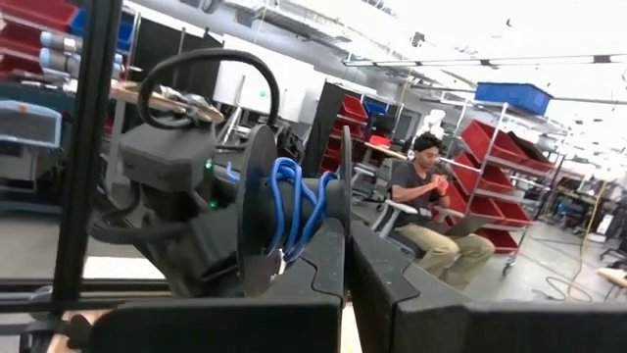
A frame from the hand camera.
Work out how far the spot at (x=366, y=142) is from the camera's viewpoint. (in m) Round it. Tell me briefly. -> The distance from the camera to the spot at (x=366, y=142) is 4.5 metres.
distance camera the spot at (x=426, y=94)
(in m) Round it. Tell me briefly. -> From the viewpoint of this photo, the spot at (x=426, y=94) is 5.4 metres away.
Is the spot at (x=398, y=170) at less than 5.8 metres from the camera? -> yes
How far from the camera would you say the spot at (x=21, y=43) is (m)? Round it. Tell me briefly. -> The spot at (x=21, y=43) appears at a camera distance of 3.0 metres.
